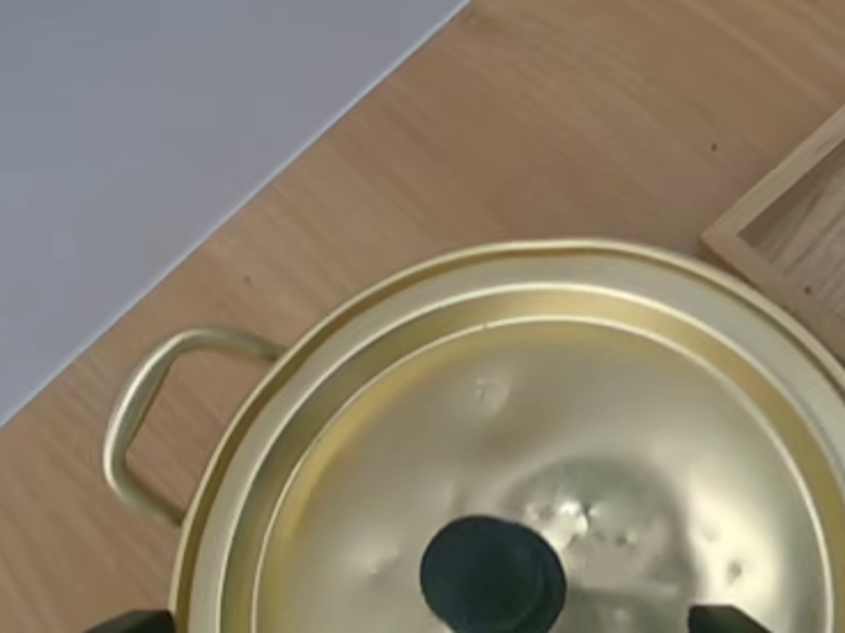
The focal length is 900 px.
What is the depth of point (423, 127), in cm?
33.5
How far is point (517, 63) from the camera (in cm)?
33.3
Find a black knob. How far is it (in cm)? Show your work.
Position in the image: (494, 581)
Edge pixels: (449, 625), (539, 535)
Size in pixels = sqrt((539 - 449)**2 + (625 - 535)**2) = 127 px
Physical size ~ 2.5 cm
Distance = focal length * physical size / size in pixels = 900 * 2.5 / 127 = 17.7 cm
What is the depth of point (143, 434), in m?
0.324
